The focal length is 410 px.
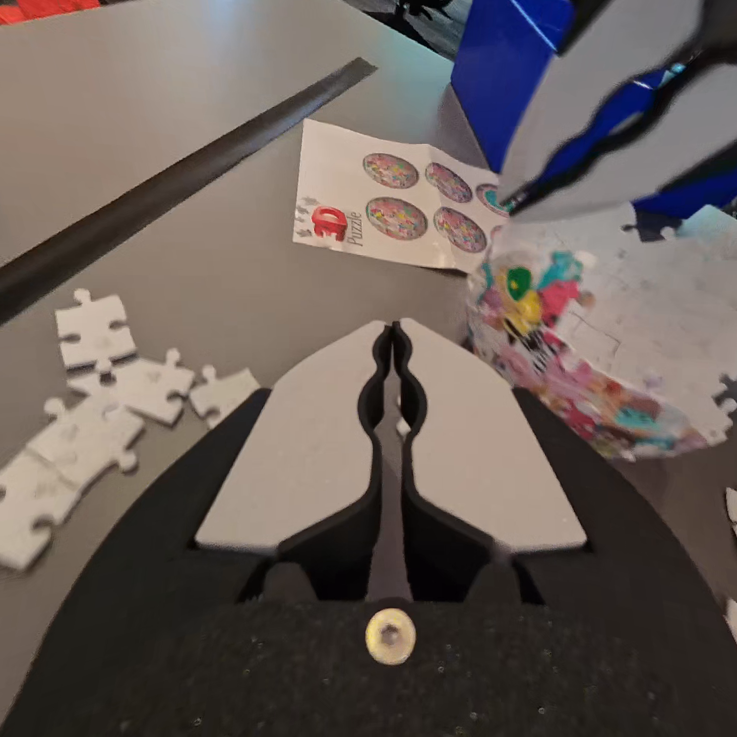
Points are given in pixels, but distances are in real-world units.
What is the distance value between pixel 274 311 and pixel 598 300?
0.19 m

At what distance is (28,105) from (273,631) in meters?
0.32

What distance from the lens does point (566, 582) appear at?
0.188ft

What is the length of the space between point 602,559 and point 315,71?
445 millimetres

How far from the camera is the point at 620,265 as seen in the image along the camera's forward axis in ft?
0.73

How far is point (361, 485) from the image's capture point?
0.241 feet

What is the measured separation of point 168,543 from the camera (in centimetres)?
6.7

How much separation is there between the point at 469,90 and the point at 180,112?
0.960 feet

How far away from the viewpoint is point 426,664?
0.05m

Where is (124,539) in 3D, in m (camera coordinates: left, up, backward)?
(0.038, -0.027, -0.068)

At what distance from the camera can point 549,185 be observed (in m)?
0.16

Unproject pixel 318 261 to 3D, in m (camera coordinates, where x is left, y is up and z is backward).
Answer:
(0.028, 0.064, -0.241)

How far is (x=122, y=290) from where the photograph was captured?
0.643 feet

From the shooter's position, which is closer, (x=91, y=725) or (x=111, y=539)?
(x=91, y=725)

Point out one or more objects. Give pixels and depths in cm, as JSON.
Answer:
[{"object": "blue box", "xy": [505, 69], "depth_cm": 34.0}, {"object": "partly built puzzle ball", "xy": [647, 341], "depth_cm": 21.8}, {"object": "instruction leaflet", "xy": [384, 194], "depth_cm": 29.8}]

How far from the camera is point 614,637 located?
51mm

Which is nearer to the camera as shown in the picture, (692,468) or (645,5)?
(645,5)

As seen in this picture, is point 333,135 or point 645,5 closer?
point 645,5
